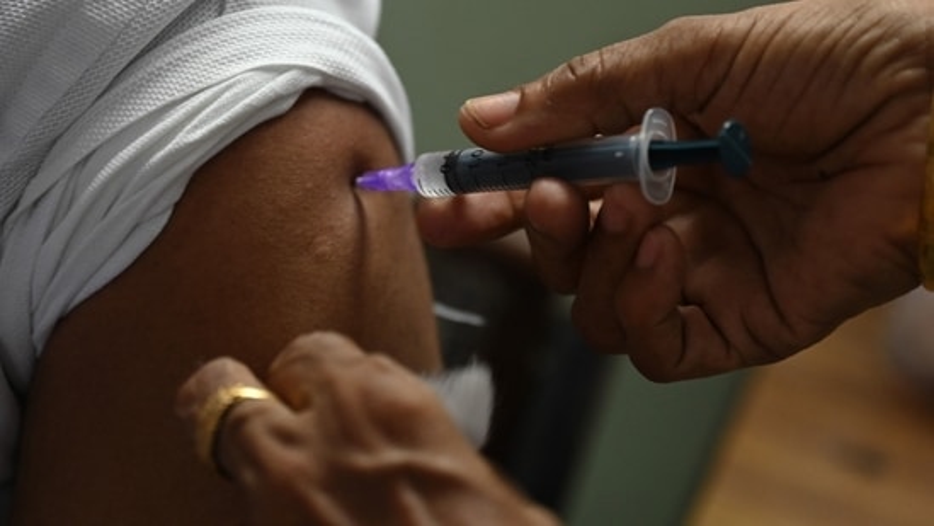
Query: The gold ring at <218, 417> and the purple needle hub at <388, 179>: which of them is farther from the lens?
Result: the purple needle hub
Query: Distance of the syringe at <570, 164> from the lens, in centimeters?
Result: ~50.1 cm
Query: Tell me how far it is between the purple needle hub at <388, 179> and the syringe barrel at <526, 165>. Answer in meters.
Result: ~0.038 m
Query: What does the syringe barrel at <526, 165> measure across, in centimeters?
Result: ~0.8 cm
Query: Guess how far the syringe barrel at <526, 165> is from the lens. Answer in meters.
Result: ~0.511 m
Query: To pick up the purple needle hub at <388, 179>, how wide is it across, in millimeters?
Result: ~6 mm
